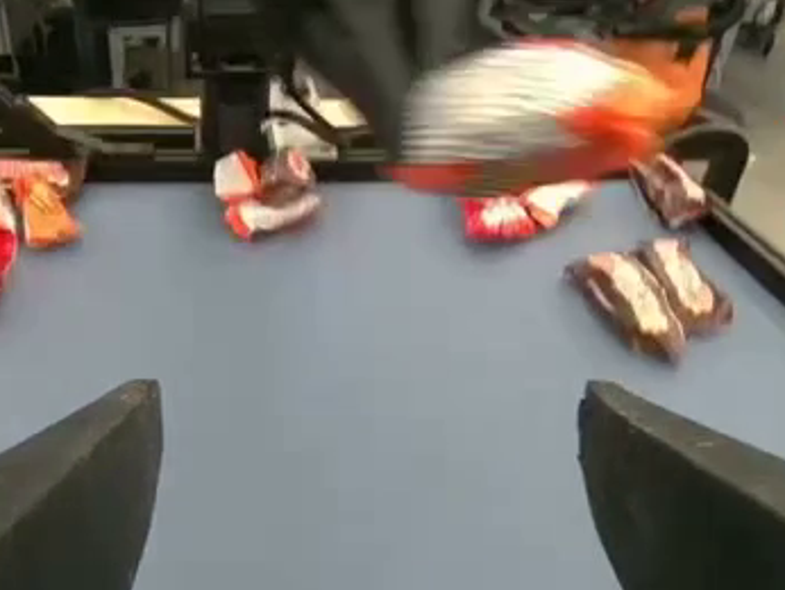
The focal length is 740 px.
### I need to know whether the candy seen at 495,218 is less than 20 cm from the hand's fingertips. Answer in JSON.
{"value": false}

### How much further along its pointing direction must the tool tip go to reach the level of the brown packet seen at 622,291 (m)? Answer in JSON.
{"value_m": 0.32}

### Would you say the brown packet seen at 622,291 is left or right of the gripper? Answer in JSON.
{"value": "right"}

